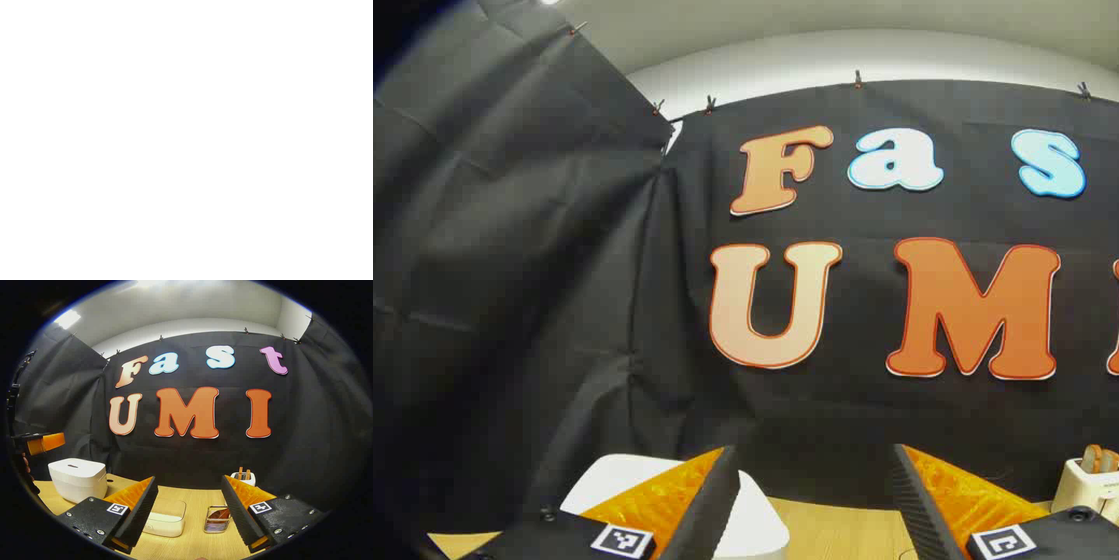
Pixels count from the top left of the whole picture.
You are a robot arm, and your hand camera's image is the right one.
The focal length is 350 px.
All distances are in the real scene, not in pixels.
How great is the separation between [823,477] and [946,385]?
1.205 ft

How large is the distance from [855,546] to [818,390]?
0.389 metres

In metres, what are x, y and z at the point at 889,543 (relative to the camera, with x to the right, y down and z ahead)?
(0.243, 0.571, 0.429)

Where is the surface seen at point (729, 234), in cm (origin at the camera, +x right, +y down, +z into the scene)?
(-4.7, -13.9, 93.8)

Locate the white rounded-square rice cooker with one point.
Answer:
[746,550]

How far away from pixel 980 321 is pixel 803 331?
36.7 centimetres

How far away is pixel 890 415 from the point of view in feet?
1.973

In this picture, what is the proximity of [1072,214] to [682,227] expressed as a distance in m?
1.079

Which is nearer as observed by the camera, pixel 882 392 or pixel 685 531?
pixel 685 531

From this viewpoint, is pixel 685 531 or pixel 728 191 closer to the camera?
pixel 685 531

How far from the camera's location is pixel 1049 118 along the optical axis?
0.571 m

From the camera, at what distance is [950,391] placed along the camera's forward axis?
560 mm

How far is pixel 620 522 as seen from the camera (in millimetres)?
77

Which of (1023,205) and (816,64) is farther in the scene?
(816,64)

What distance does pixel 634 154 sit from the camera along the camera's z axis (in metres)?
1.156

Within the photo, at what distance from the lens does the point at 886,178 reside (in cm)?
75.3

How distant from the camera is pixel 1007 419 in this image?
48.3 cm

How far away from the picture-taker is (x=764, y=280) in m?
0.814
